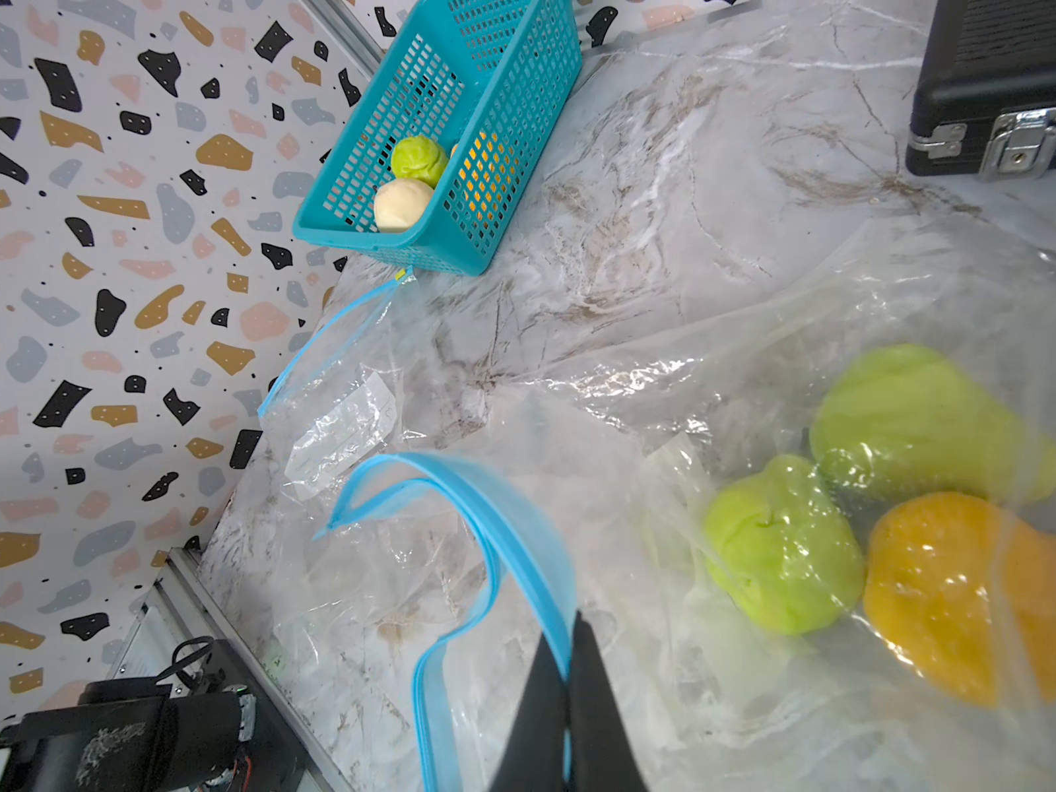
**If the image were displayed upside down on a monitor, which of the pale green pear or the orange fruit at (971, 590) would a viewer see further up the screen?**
the orange fruit

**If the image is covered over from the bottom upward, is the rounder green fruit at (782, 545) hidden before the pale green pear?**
yes

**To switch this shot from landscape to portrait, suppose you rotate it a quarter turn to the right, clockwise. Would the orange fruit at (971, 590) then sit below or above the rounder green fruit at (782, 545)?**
below

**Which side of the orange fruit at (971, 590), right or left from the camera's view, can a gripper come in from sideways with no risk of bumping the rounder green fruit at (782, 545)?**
right

